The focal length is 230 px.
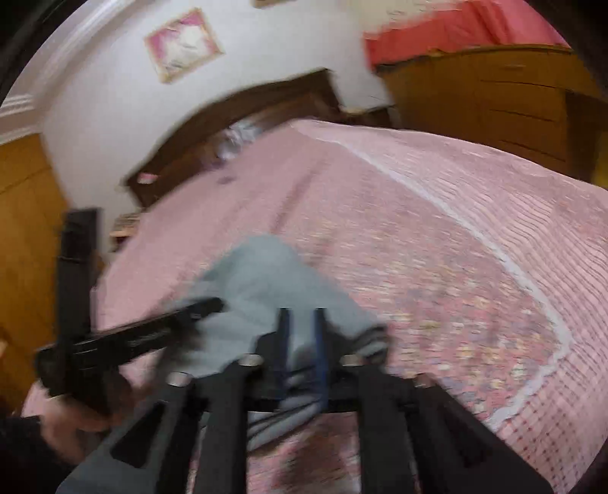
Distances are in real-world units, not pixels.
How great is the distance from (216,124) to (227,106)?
18.4 cm

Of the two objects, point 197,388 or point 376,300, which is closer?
point 197,388

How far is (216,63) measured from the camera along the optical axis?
147.0 cm

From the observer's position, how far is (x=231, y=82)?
1.59 metres

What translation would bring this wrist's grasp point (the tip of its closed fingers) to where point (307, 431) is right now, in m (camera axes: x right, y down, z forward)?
(0.002, 0.091, 0.004)

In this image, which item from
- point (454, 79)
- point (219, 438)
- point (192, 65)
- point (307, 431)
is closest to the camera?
point (219, 438)

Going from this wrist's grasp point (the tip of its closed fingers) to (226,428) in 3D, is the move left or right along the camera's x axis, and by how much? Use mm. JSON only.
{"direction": "left", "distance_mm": 21}

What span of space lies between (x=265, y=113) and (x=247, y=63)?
0.55 meters

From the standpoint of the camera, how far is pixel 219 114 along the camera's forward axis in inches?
64.42

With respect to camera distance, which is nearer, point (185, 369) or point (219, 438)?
point (219, 438)

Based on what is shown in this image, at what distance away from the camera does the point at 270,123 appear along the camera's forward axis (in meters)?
1.77

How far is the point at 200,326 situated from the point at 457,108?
1.82 m

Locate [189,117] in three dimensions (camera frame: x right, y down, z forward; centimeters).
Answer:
(-99.1, -116.8, 162.6)

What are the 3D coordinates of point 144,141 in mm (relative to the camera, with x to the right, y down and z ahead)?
(-1439, -1011, 1603)

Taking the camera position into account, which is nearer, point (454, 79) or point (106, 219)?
point (454, 79)

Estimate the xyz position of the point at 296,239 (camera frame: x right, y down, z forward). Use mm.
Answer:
(-11, -19, 347)

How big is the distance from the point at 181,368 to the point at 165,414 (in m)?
0.19

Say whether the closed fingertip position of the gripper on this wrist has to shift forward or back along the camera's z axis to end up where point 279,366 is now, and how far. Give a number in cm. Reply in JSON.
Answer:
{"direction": "back", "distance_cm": 5.2}

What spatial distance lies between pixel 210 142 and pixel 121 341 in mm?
1968

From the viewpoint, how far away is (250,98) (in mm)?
1639

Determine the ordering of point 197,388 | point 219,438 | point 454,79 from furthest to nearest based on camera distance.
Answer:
point 454,79
point 197,388
point 219,438

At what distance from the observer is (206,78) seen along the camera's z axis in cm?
151.2

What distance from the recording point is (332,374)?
7.3 cm

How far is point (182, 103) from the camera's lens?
1.56 metres

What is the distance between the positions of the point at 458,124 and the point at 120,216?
118.46 inches

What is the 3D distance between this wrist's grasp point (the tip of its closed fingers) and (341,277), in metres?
0.12

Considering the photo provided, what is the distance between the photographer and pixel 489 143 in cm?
101.9
